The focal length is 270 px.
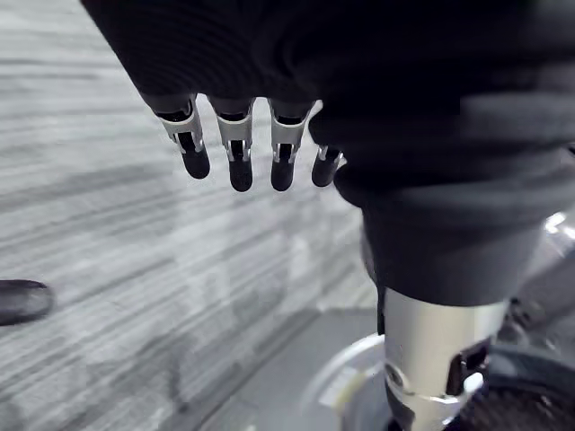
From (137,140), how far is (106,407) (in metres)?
0.519

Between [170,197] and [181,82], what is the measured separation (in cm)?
58.2

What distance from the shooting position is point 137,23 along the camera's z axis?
64 millimetres

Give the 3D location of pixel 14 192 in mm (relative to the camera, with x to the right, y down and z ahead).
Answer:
(-469, -54, 454)

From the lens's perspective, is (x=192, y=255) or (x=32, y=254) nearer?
(x=32, y=254)

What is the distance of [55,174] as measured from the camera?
49.0 centimetres

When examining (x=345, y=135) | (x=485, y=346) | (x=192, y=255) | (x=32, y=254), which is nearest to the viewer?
(x=345, y=135)

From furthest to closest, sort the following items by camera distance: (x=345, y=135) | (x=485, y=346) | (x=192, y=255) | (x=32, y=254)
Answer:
(x=192, y=255), (x=32, y=254), (x=485, y=346), (x=345, y=135)

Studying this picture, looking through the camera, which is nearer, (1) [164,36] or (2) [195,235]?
(1) [164,36]

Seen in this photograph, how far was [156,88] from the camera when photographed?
87mm

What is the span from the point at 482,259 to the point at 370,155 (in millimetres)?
38

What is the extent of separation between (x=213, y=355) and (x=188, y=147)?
62.2cm

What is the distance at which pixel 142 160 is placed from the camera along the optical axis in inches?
22.78

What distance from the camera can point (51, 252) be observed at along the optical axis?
1.567 ft

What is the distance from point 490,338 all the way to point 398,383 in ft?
0.138

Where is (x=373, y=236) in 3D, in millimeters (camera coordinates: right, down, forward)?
(24, 4, 84)

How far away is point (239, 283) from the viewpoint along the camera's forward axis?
71.0 cm

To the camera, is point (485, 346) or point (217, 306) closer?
point (485, 346)

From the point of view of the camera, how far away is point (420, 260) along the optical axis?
72mm

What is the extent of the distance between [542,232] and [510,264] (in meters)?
0.011

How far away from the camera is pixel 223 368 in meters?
0.655

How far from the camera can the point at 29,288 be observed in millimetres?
431

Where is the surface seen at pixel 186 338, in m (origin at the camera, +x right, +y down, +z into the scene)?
(-0.243, 0.257, 0.612)
